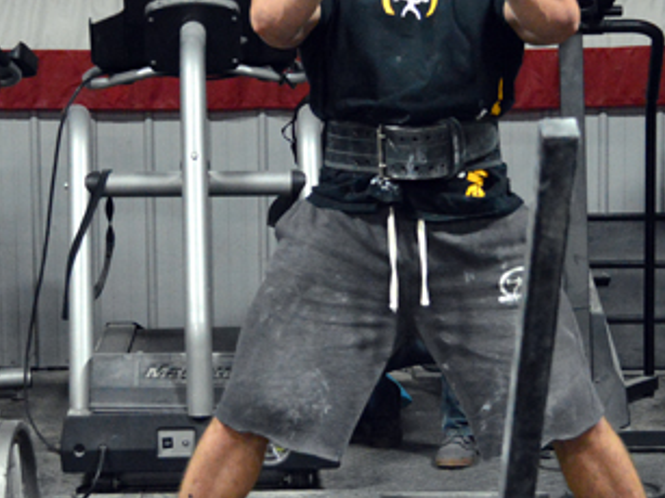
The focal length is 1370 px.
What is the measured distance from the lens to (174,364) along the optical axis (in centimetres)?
393

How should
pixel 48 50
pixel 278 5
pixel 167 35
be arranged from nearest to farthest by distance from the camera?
1. pixel 278 5
2. pixel 167 35
3. pixel 48 50

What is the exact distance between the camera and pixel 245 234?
17.6ft

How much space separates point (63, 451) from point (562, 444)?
1606mm

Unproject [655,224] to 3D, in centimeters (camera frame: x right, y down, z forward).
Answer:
(112, -9, 474)

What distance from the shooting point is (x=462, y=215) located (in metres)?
2.55

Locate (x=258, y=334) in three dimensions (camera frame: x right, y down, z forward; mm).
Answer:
(-138, 161, 2574)

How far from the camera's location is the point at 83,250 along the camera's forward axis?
3.92 m

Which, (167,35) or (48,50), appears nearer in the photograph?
(167,35)

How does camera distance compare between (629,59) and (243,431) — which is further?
(629,59)

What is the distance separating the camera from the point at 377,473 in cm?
396

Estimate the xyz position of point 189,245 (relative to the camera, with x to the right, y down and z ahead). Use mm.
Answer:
(-366, -8, 3514)

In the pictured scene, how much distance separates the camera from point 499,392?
252 centimetres

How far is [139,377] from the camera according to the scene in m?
3.83

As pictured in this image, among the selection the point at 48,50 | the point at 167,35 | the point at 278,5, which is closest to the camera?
the point at 278,5

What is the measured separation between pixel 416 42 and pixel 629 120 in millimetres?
2925

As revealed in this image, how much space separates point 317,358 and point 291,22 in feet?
2.03

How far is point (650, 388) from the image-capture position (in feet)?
14.3

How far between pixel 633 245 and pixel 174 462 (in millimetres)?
2051

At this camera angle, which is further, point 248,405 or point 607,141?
point 607,141

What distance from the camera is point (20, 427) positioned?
2.69 meters

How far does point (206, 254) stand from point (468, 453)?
1051 mm

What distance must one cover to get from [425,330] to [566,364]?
27 cm
